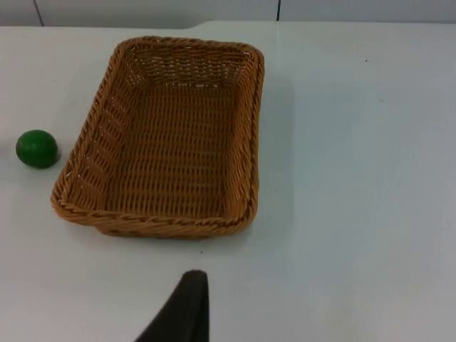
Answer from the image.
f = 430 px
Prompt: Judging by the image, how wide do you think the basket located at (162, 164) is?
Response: Roughly 7.5in.

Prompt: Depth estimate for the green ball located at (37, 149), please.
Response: Roughly 19.3in.

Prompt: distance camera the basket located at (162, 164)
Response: Roughly 20.5in.

